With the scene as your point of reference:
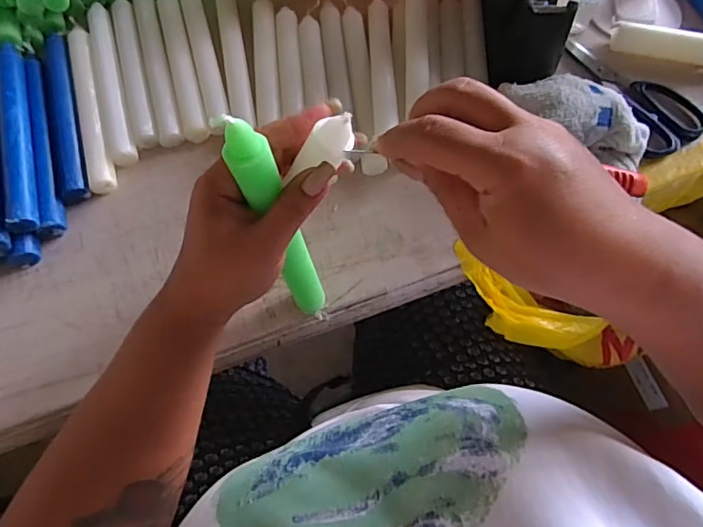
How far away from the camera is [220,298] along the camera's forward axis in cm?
28.9

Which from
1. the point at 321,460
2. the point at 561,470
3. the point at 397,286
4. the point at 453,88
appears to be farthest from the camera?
the point at 397,286

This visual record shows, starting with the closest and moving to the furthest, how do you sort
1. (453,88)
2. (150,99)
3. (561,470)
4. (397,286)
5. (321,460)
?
(453,88) < (561,470) < (321,460) < (397,286) < (150,99)

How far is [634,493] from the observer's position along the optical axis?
229 mm

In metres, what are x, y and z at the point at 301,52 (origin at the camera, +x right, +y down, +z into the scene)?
(-0.049, -0.210, 0.486)

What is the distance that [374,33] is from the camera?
0.49m

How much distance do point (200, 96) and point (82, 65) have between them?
127mm

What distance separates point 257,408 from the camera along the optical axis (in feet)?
1.84

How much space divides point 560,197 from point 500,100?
0.161 feet

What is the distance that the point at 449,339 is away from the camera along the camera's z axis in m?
0.54

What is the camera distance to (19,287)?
16.66 inches

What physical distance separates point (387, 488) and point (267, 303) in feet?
0.63

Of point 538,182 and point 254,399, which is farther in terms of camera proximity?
point 254,399

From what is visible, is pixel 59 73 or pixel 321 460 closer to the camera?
pixel 321 460

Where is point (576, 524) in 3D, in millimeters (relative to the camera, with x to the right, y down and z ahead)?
(89, 101, 215)

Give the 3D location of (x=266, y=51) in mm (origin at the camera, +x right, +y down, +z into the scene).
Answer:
(-85, -213, 491)

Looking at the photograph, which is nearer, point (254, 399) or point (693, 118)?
point (693, 118)

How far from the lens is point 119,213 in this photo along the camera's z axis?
17.65 inches

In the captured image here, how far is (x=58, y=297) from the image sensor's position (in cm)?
41.7

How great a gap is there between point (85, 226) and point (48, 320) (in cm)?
8.3

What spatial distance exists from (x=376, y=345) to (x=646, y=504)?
0.38 metres

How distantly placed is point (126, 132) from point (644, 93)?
0.49 meters

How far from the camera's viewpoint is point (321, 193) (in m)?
0.27
